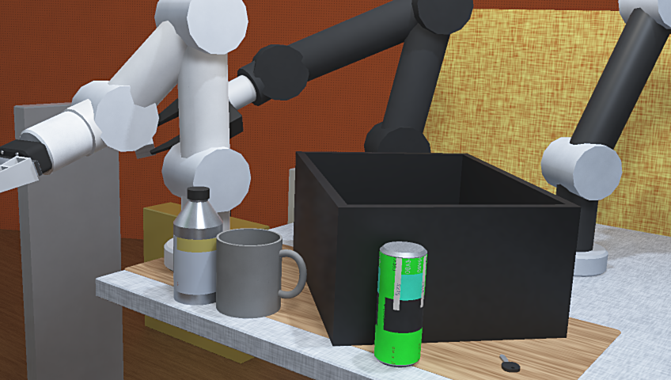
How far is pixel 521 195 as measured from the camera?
3.385 ft

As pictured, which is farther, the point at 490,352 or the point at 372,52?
the point at 372,52

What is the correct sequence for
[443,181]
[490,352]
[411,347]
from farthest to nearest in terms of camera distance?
[443,181]
[490,352]
[411,347]

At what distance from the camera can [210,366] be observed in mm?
2776

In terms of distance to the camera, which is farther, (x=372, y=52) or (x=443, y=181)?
(x=372, y=52)

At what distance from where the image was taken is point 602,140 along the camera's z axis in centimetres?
115.8

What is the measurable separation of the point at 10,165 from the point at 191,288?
28.2 centimetres

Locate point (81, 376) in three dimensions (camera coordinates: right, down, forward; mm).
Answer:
(-815, 599, 2369)

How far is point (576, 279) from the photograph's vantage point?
3.825ft

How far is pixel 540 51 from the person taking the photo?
155.0 centimetres

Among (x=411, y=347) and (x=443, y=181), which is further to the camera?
(x=443, y=181)

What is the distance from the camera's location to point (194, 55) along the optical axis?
1.057 metres

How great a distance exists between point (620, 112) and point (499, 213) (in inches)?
15.81

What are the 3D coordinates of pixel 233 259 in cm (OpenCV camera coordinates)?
(-12.9, 8.8, 93.8)

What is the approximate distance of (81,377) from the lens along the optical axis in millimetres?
2370

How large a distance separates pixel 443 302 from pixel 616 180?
0.441m

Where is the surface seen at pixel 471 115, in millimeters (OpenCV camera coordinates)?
(306, -167, 1665)

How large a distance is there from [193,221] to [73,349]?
1.568 m

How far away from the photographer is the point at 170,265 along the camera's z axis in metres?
1.118

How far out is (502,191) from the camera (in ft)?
3.598

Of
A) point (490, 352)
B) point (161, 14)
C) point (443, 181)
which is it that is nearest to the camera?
point (490, 352)

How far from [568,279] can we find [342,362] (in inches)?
11.95

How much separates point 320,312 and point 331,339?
0.081m
